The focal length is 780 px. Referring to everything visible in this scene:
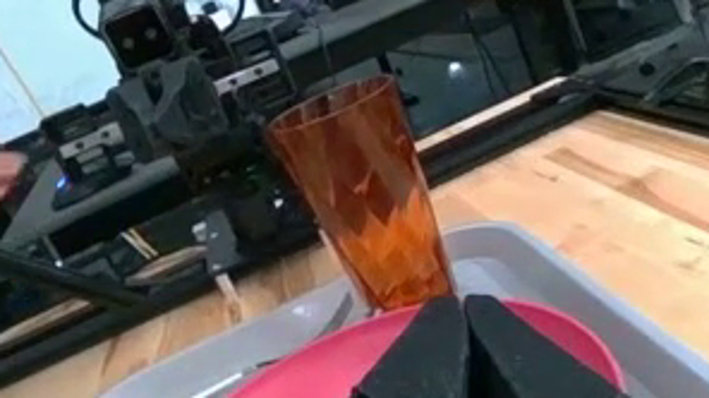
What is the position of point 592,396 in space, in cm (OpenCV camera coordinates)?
(2.3, 1.9, 7.3)

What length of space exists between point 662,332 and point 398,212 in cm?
18.6

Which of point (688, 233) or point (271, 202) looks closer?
point (688, 233)

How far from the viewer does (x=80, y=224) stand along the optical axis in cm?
108.0

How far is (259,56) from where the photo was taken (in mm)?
596

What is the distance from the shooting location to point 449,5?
1.176 meters

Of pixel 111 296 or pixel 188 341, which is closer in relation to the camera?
pixel 188 341

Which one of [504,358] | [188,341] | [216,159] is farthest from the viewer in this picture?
[216,159]

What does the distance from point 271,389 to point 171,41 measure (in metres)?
0.276

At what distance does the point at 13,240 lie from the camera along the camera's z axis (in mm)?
1073

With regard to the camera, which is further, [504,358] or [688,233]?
[688,233]

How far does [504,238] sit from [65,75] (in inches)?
113.86

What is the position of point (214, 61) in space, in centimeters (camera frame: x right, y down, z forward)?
(-10.7, -10.6, 60.4)

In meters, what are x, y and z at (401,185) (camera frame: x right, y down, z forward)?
(0.031, -0.008, 0.501)

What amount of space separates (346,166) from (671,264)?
21.1cm

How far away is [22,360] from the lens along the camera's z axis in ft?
2.465

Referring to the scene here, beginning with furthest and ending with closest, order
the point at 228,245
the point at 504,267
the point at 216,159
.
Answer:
the point at 228,245 → the point at 216,159 → the point at 504,267

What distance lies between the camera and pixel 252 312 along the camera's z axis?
2.204ft

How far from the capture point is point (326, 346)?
0.474m

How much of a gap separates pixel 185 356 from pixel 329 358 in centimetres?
15.8

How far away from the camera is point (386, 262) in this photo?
0.515m

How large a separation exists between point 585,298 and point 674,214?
0.134 m

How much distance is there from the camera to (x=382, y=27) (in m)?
1.148
